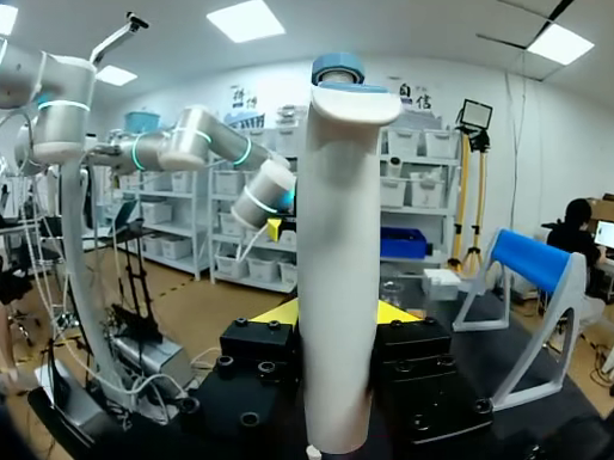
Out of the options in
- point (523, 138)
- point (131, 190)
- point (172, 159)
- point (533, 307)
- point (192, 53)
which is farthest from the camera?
point (131, 190)

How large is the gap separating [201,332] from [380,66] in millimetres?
3077

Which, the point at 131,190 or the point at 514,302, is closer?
the point at 514,302

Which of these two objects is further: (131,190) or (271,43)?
(131,190)

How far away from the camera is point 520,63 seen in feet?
5.04

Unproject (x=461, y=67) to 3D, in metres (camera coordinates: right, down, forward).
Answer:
(1.679, -1.791, 1.972)

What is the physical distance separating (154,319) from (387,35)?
126.50 inches

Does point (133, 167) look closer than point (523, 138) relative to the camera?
Yes

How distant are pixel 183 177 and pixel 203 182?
317mm

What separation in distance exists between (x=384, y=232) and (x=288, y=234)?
36.96 inches

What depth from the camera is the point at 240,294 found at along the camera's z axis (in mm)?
2424

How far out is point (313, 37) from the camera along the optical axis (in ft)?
6.68

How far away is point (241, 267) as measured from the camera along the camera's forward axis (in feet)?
8.18

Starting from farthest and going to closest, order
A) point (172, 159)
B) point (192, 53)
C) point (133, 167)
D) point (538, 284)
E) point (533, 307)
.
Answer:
point (192, 53) → point (533, 307) → point (133, 167) → point (172, 159) → point (538, 284)

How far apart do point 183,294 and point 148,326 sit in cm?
140.2

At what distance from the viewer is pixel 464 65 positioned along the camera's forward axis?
1.96m

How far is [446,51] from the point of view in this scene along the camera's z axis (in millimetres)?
1853

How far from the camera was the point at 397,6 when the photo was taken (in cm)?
134.1

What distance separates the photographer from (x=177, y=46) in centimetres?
204.5

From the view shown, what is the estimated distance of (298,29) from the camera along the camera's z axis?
74.52 inches

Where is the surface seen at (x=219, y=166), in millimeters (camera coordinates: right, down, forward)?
(-1061, -729, 2818)

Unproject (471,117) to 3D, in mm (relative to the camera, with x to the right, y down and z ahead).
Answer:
(1226, -836, 1467)

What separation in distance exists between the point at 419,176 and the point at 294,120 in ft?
3.92
